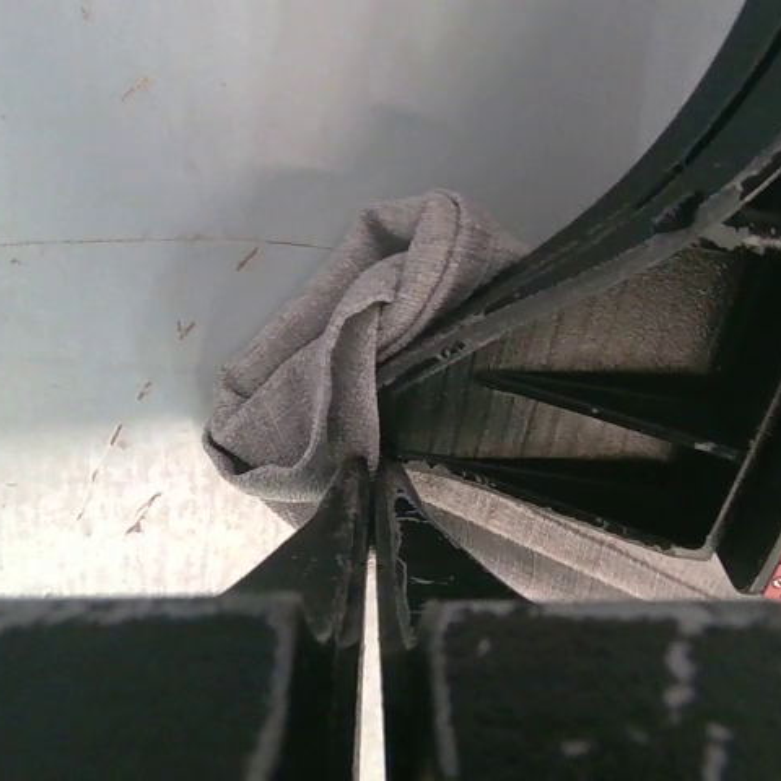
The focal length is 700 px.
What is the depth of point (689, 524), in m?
0.137
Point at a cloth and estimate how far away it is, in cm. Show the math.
Location: (427, 248)
Opposite edges: (239, 488), (476, 207)
Size in pixels = sqrt((476 - 239)**2 + (488 - 207)**2) = 368 px
True size ~ 7.7 cm
Distance = focal length * true size / size in pixels = 700 * 7.7 / 368 = 14.6 cm
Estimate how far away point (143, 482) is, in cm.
15.4
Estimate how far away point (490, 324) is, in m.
0.131
